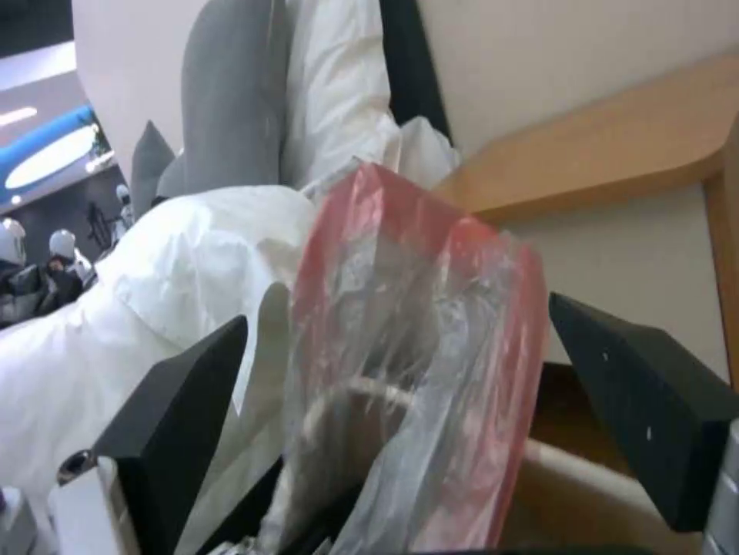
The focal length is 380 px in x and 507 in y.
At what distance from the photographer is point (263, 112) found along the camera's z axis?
67.6 centimetres

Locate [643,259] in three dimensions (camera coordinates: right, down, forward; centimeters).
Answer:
(25.3, -1.4, 34.1)

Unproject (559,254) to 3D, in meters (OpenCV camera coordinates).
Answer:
(0.202, -0.020, 0.397)

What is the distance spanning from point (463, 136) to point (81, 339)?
2.400 ft

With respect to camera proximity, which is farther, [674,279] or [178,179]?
[178,179]

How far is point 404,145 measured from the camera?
2.464ft

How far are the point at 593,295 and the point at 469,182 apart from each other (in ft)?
0.753

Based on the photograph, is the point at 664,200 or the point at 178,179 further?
the point at 178,179

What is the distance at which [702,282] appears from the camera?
318 mm

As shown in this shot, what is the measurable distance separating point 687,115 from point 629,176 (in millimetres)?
128

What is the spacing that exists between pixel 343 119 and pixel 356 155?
0.227 feet

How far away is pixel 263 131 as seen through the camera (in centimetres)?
67.4

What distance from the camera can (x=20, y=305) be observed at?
0.836 metres

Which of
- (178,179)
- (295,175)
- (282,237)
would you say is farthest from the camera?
(178,179)

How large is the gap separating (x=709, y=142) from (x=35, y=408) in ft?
2.041

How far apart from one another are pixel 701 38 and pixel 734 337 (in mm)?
365

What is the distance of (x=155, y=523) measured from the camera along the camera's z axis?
76 mm

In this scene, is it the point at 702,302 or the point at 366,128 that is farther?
the point at 366,128

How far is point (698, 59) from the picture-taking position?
0.510 m

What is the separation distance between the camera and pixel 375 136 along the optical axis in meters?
0.692

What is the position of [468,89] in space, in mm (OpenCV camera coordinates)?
(206, -296, 777)

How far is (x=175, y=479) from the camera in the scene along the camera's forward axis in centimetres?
8.3

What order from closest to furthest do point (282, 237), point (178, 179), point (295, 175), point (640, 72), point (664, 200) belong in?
point (664, 200), point (282, 237), point (640, 72), point (295, 175), point (178, 179)
